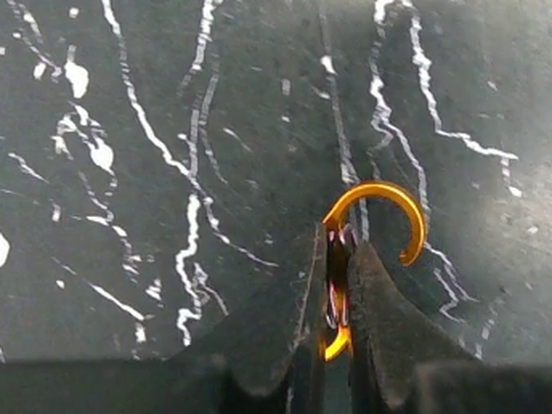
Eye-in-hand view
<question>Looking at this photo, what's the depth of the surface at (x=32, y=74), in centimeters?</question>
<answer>18.0</answer>
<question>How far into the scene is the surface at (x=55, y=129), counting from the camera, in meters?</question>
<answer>0.183</answer>
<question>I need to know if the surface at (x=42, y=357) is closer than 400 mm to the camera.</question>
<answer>Yes.</answer>
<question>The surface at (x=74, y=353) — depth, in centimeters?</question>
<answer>20.4</answer>
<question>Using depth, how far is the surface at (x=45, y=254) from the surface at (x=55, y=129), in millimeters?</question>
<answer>38</answer>
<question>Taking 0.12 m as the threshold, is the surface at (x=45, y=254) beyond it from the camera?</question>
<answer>Yes.</answer>
